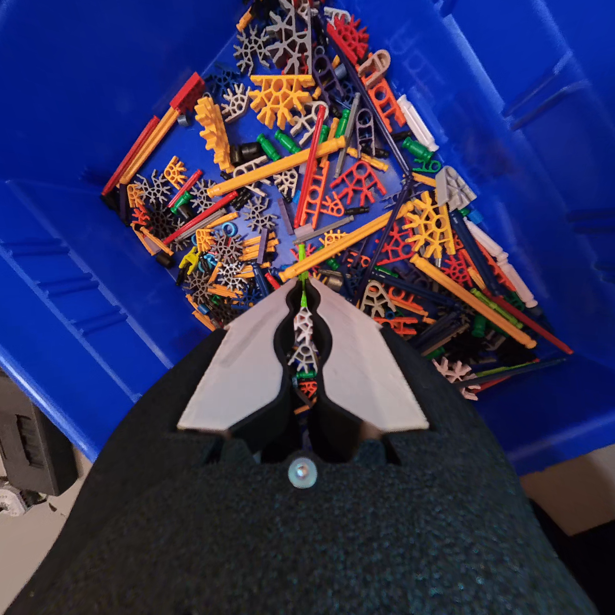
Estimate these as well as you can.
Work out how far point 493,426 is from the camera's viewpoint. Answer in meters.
0.147 meters
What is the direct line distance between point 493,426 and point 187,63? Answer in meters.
0.266 meters
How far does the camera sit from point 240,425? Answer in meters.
0.064 meters
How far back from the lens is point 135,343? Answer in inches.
5.6 inches
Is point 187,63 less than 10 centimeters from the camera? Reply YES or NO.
NO
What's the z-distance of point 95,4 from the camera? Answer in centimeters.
10.3 centimeters
